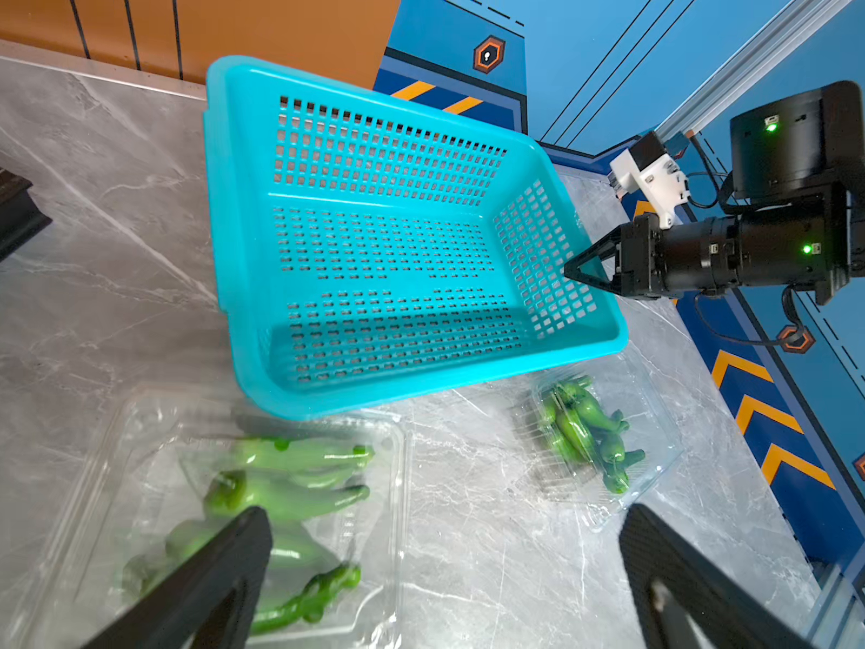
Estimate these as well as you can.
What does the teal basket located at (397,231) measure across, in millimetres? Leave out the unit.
250
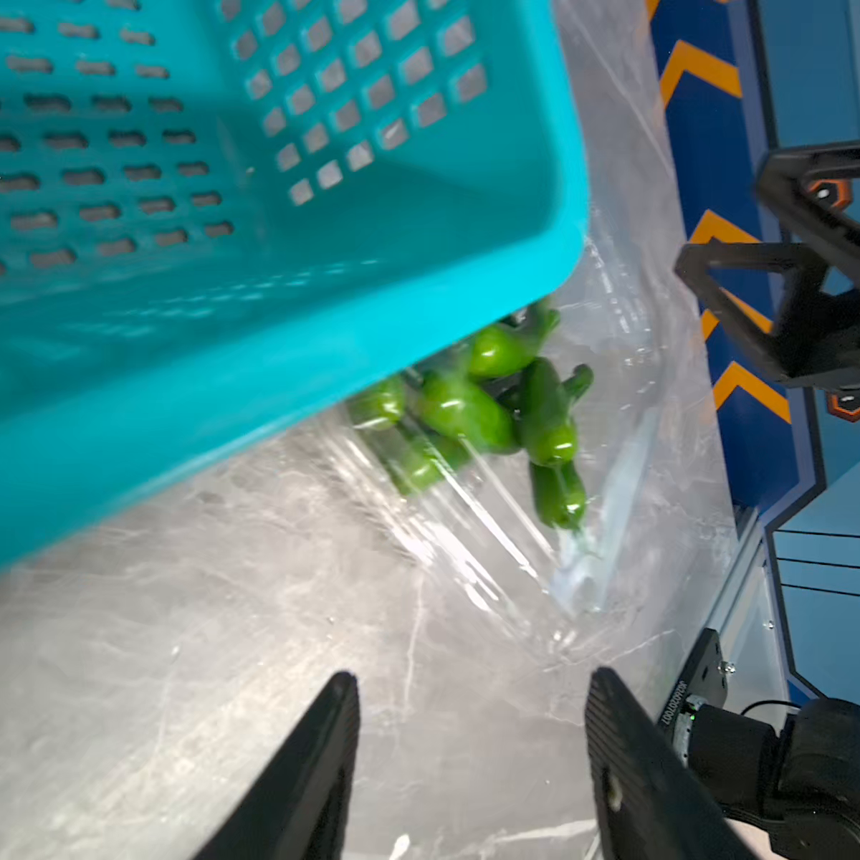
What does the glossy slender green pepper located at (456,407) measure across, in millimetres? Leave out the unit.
19
